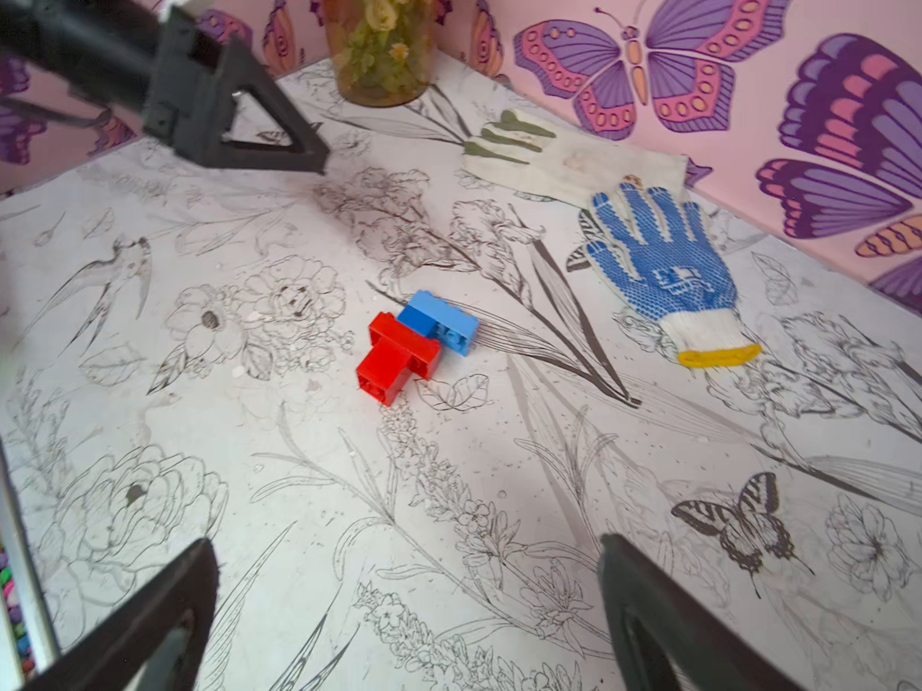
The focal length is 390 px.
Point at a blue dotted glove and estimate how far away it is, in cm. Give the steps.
Position in the image: (660, 265)
Edge pixels: (621, 182), (706, 367)
Size in pixels = √((706 − 621)² + (367 − 182)²) = 204 px
Real size ≈ 21.6 cm
Depth = focal length × real size / size in pixels = 390 × 21.6 / 204 = 41.3 cm
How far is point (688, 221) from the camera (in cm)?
43.8
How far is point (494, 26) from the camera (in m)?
0.589
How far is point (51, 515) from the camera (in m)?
0.296
